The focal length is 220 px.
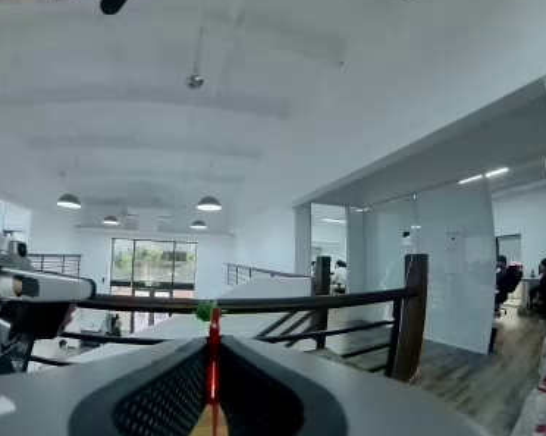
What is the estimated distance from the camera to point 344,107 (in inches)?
100.35

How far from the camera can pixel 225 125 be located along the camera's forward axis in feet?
12.721

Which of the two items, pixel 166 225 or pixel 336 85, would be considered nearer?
pixel 336 85

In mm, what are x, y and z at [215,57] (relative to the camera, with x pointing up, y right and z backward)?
(2082, -646, -2463)

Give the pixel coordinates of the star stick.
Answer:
(213, 376)

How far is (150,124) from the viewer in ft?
11.487

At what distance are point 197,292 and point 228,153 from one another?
12.341 ft

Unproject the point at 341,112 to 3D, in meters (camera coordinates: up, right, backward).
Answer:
(1.269, 0.860, -2.613)

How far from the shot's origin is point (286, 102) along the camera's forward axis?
3.479 meters

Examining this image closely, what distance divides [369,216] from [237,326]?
3666 mm

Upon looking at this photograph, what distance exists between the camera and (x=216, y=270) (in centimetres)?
598.0

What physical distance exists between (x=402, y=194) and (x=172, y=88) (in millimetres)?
4260

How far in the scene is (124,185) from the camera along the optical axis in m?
4.977

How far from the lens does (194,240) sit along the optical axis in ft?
19.032

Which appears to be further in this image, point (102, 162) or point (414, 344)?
point (102, 162)

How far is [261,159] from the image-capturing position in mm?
5084

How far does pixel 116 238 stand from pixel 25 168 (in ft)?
9.898
